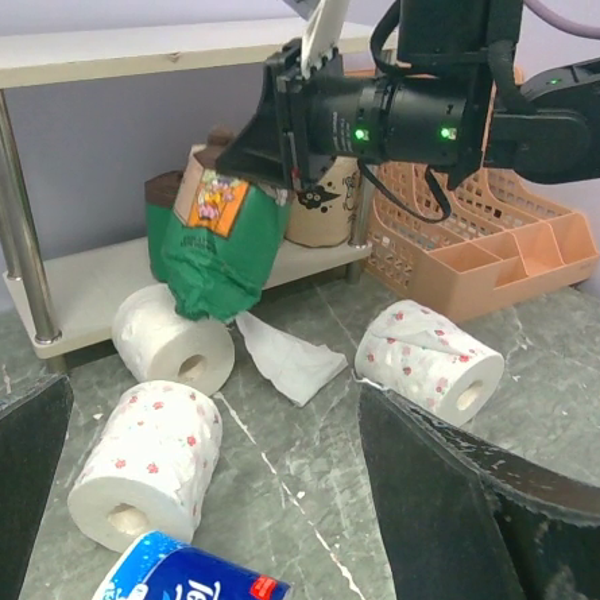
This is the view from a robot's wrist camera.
Operator: If they were exactly equal in size, which would fill more of the frame: the plain white roll at (x=161, y=344) or the blue-white roll at (x=170, y=593)?
Robot: the blue-white roll
Operator: Imagine walking toward the camera from a point far beyond both objects along its line of sight. Which would you reach first, the blue-white roll at (x=170, y=593) or the plain white roll at (x=161, y=344)?
Robot: the plain white roll
